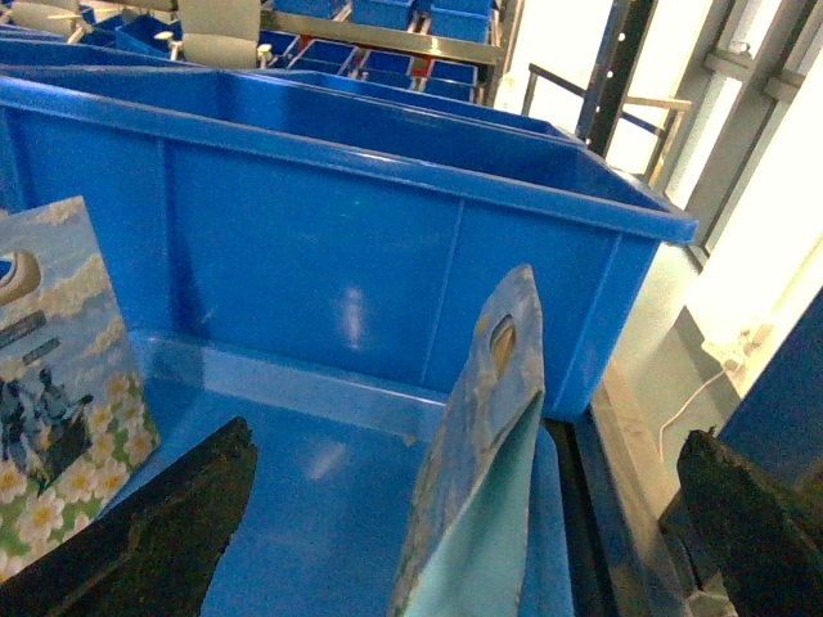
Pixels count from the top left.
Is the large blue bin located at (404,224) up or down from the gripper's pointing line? down
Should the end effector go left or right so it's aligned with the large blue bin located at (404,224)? left
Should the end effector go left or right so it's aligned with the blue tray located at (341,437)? left
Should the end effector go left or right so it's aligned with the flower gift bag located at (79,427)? left
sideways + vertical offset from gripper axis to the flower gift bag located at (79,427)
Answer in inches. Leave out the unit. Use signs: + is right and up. (-6.9, -3.8)
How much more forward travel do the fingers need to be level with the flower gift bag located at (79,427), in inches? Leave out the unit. 4.2
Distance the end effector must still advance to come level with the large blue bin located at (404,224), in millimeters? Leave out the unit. 233
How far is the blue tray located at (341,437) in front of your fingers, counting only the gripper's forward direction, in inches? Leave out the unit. 7.3
